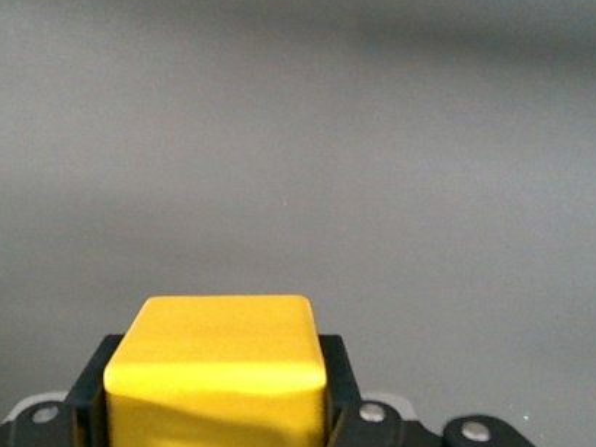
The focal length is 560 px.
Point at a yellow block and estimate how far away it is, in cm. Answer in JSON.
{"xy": [212, 377], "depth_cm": 12.0}
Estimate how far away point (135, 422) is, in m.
0.12
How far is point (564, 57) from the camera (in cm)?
47.1
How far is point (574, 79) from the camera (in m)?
0.47
